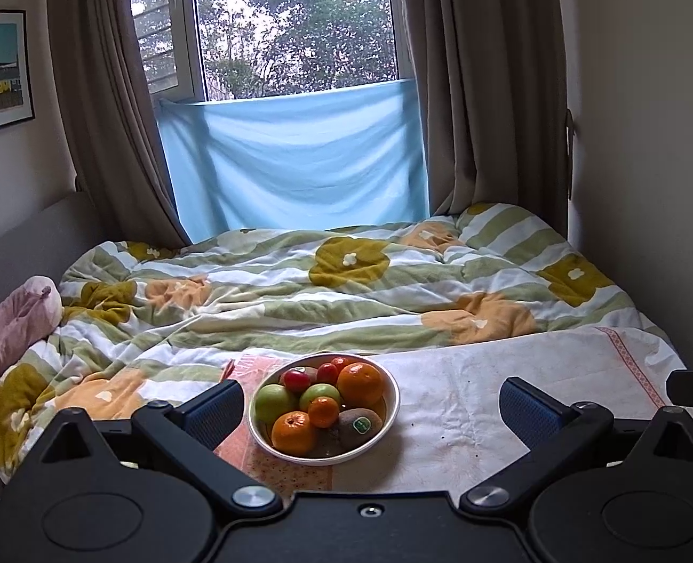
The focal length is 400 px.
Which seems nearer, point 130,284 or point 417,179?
point 130,284

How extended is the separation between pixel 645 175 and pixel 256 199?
5.118 feet

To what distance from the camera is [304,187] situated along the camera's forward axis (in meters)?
1.74

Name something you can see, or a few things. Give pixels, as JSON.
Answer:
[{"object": "window", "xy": [292, 8]}]

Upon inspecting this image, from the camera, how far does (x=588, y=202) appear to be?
134.6 cm

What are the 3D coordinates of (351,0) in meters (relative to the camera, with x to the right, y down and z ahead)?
(0.001, -1.196, 1.383)

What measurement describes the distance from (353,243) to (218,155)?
2.740ft

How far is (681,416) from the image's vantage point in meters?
0.07

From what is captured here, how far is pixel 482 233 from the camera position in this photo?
4.408 feet

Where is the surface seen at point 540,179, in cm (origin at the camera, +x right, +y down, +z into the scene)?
(81.0, -43.6, 150.0)

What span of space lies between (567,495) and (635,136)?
4.502 ft

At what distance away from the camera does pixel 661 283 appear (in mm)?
950

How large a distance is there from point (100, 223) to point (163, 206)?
0.33m

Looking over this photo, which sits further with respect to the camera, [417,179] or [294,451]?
[417,179]

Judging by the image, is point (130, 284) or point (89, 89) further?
point (89, 89)

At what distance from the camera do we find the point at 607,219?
1.23m

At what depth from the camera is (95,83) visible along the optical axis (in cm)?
128.4

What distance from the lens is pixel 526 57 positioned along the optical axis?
1.25m
